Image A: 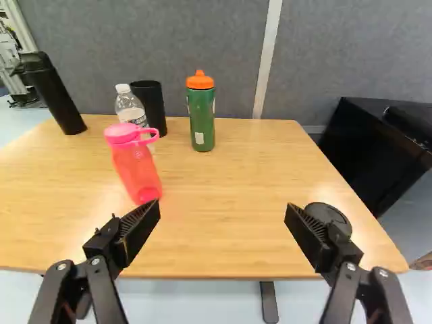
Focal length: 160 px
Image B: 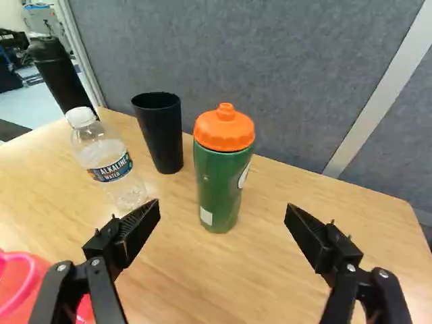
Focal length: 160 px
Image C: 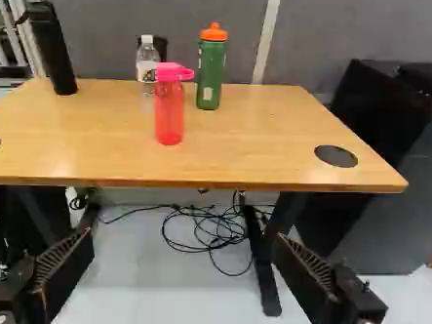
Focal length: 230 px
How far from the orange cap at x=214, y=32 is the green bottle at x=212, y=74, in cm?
10.1
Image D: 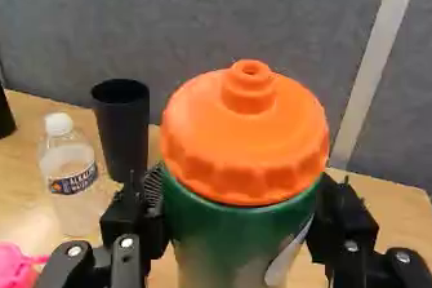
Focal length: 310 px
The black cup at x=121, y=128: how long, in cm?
17.7
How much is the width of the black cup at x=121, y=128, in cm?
7.2
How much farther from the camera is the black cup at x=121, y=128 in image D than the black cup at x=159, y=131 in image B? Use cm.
17.3
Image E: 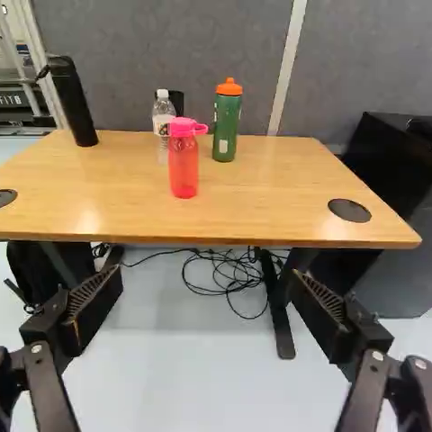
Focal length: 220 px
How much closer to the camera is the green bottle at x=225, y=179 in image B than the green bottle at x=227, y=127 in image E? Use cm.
41.6
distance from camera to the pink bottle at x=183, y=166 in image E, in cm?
47.0
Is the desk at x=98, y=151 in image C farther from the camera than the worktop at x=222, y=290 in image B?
yes
